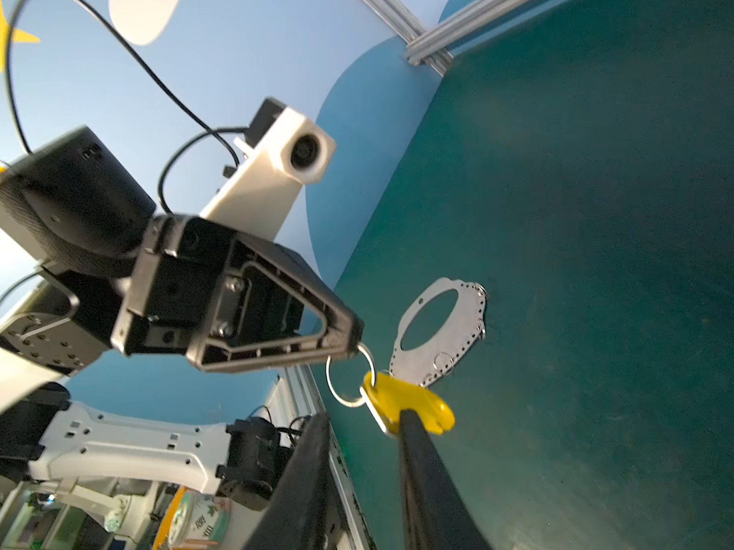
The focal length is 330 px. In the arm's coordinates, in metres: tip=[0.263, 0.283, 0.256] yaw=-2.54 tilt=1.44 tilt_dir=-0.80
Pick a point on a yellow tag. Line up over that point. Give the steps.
Yellow tag: at (395, 395)
Going straight down, the gripper lands at: (686, 545)
Offset right in the image ≈ -0.011 m
Offset up in the image ≈ 0.021 m
Image right, in the arm's axes = (cos(yaw), sin(yaw)) = (cos(-2.54), sin(-2.54)) = (-0.824, -0.566)
Image up, in the arm's axes = (-sin(yaw), cos(yaw)) = (0.566, -0.824)
Move = offset right × image right + offset up × image up = -0.011 × (-0.824, -0.566) + 0.021 × (0.566, -0.824) = (0.021, -0.011) m
Goal = tip + move = (0.263, 0.283) + (0.021, -0.011) = (0.284, 0.272) m
Length of the move = √(0.021² + (-0.011)²) = 0.024 m
Lined up already (within 0.02 m)? 0.024 ≥ 0.02, so no
